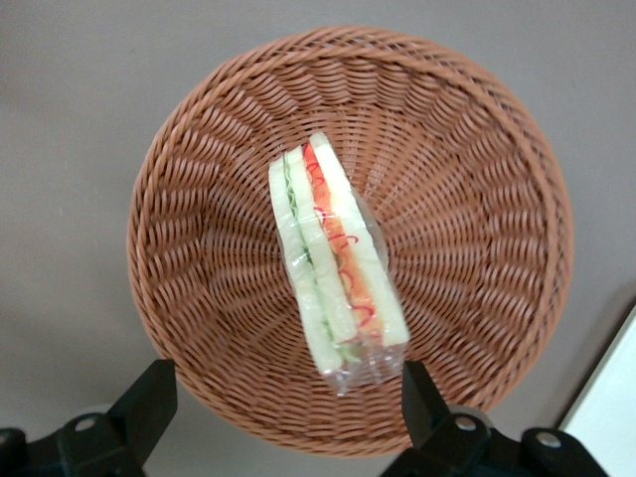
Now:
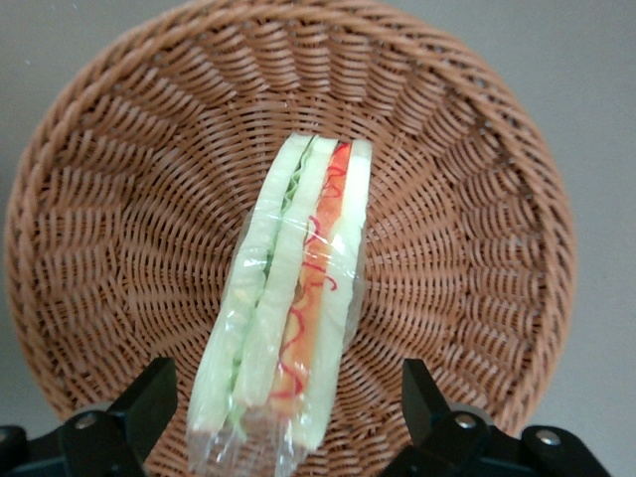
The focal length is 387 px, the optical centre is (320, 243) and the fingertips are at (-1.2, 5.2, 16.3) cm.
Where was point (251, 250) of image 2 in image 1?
[292, 254]
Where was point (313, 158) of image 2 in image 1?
[292, 169]
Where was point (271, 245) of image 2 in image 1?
[302, 242]
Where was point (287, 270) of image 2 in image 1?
[321, 249]
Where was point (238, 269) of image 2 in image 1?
[291, 270]
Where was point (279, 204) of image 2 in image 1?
[290, 214]
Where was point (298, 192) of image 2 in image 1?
[297, 198]
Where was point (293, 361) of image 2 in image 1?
[357, 299]
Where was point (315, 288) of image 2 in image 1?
[344, 248]
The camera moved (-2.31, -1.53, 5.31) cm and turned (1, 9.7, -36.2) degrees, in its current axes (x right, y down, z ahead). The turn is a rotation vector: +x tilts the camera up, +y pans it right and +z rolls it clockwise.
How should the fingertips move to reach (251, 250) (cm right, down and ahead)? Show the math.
Match in image 1: (292, 254)
Lens distortion: small
Without the rotation = (292, 254) rotated by (-1, -9.7, 36.2) degrees = (226, 221)
Shift in y = 221 - 250 = -29 px
Pixels from centre = 221 - 243 = -22 px
Depth = (focal length · move down - pixels from centre · move ahead) / shift = (387 · (-1.53) - (-22) · 5.31) / (-29) = (-592.11 - (-116.82)) / (-29) = -475.29 / (-29) = 16.4 cm
Right of the camera = (x - centre x) · depth / focal length = (251 - 320) · 16.4 / 387 = -2.9 cm
Down from the camera = (y - centre y) · depth / focal length = (250 - 243) · 16.4 / 387 = 0.3 cm
From the fingertips = (right, down, depth) - fingertips = (-2.9, 0.3, 16.4) - (-1.2, 5.2, 16.3) = (-1.7, -4.9, 0.1) cm
Is that point where the fingertips would close? no
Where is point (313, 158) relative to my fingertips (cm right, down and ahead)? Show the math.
Match in image 1: (292, 169)
Lens distortion: small
Without the rotation = (292, 169) rotated by (-1, -9.7, 36.2) degrees = (278, 152)
Shift in x = 278 - 313 = -35 px
Pixels from centre = 278 - 320 = -42 px
Depth = (focal length · move right - pixels from centre · move ahead) / shift = (387 · (-2.31) - (-42) · 5.31) / (-35) = (-893.97 - (-223.02)) / (-35) = -670.95 / (-35) = 19.2 cm
Right of the camera = (x - centre x) · depth / focal length = (313 - 320) · 19.2 / 387 = -0.3 cm
Down from the camera = (y - centre y) · depth / focal length = (158 - 243) · 19.2 / 387 = -4.2 cm
From the fingertips = (right, down, depth) - fingertips = (-0.3, -4.2, 19.2) - (-1.2, 5.2, 16.3) = (0.9, -9.4, 2.9) cm
Is that point where the fingertips would close? no
